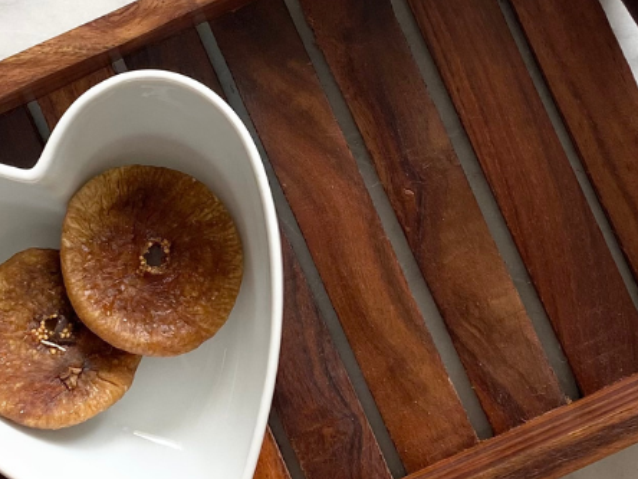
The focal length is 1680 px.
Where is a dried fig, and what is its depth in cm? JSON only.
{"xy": [150, 259], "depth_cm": 40.4}
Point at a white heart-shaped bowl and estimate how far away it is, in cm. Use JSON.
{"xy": [167, 403], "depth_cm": 41.3}
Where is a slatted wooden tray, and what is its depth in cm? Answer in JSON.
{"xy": [398, 275], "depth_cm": 42.0}
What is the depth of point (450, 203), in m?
0.422
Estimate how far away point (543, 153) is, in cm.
42.1
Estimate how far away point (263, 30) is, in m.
0.420
